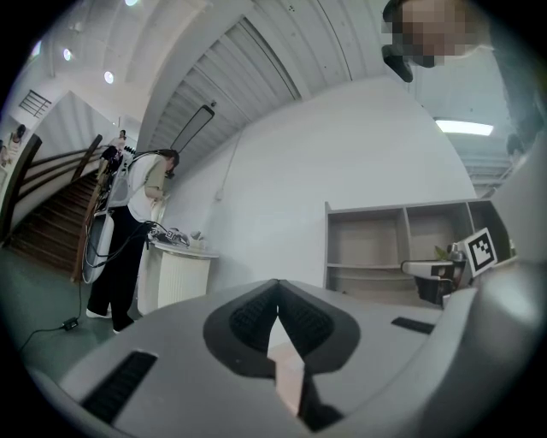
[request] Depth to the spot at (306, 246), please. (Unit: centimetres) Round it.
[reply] 66
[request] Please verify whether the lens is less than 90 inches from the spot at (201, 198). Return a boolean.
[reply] True
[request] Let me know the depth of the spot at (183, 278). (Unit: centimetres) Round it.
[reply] 57
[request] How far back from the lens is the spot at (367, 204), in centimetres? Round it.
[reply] 56
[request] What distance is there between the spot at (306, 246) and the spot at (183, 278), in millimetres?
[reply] 682
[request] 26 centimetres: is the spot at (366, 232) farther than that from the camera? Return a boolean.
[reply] True
